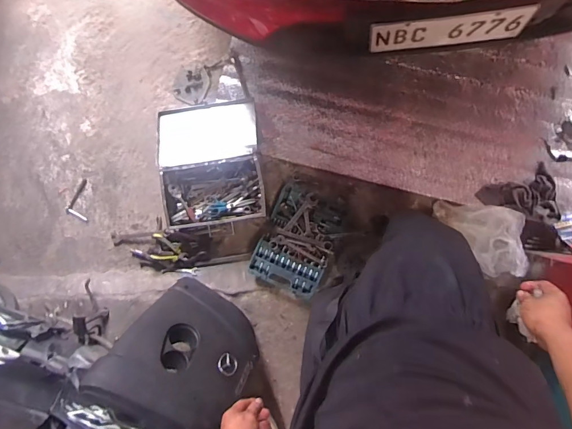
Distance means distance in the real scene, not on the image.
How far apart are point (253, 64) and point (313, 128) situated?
13.92 inches

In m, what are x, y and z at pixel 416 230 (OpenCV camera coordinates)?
(0.275, 0.033, 0.768)

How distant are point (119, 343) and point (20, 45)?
1.417 meters

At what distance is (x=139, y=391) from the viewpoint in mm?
1041

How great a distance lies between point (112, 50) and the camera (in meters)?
1.592

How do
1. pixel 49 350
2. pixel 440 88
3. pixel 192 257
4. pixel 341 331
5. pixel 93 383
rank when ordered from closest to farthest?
pixel 341 331
pixel 93 383
pixel 49 350
pixel 440 88
pixel 192 257

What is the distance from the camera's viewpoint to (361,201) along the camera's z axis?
4.808ft

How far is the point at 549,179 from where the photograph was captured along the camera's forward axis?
51.74 inches

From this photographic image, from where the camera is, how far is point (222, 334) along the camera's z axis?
1.315m

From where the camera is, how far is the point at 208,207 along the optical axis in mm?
1471

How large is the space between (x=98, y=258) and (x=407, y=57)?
1.512m

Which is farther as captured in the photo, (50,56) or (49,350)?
(50,56)

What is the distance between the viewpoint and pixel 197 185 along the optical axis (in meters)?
1.494

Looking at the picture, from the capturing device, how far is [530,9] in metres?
0.854

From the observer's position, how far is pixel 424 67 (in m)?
1.388

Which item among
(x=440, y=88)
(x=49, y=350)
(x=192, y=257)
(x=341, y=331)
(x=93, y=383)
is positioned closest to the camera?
(x=341, y=331)

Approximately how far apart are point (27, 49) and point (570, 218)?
2291 mm

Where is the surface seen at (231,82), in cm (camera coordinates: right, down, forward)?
(-21.7, -53.3, 150.9)

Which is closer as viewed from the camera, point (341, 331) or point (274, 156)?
point (341, 331)

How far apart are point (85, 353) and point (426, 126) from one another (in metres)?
1.439

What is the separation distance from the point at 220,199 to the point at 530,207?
1156mm

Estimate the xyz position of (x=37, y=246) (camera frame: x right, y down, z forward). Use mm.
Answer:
(-1073, 139, 1659)

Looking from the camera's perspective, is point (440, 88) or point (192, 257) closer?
point (440, 88)
